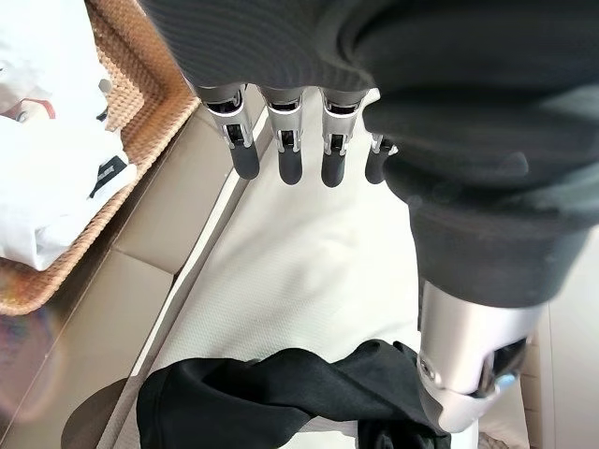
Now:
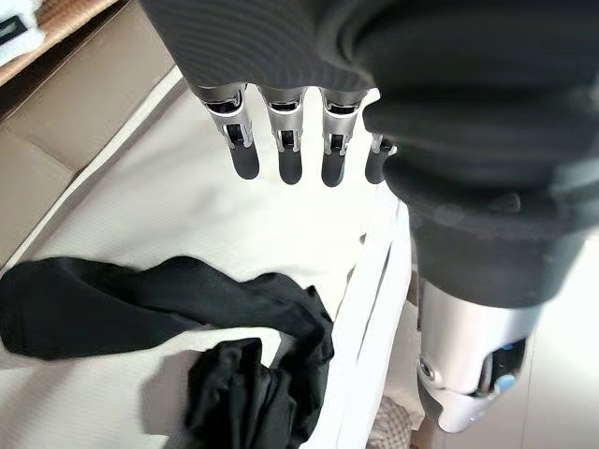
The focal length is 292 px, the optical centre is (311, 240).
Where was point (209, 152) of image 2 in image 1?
[288, 232]
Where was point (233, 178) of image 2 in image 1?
[315, 252]
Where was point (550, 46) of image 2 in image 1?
on the gripper
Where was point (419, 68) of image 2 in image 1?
on the gripper
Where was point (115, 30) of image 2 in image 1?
[188, 141]
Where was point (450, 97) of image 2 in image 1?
on the gripper
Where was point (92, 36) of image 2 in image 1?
[170, 151]
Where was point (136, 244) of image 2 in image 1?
[242, 337]
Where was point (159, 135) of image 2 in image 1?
[240, 225]
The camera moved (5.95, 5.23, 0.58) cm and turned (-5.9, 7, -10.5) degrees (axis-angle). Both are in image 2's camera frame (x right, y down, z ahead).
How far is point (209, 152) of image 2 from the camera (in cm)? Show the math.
Match in image 1: (288, 232)
Lens distortion: small
Corrected for the turn = (288, 232) rotated by (5.9, -7, 10.5) degrees = (256, 194)
Disparity in x = 256 - 209 = 47 px
Pixels from centre = 256 - 311 = -55 px
Depth = (focal length · move right - pixels from centre · move ahead) / disparity = (292 · 5.95 - (-55) · 0.58) / 47 = (1737.4 - (-31.9)) / 47 = 1769.3 / 47 = 37.6 cm
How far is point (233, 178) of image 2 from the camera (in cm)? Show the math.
Match in image 1: (315, 252)
Lens distortion: small
Corrected for the turn = (315, 252) rotated by (5.9, -7, 10.5) degrees = (280, 219)
Disparity in x = 280 - 233 = 47 px
Pixels from centre = 280 - 311 = -31 px
Depth = (focal length · move right - pixels from centre · move ahead) / disparity = (292 · 5.95 - (-31) · 0.58) / 47 = (1737.4 - (-17.98)) / 47 = 1755.38 / 47 = 37.3 cm
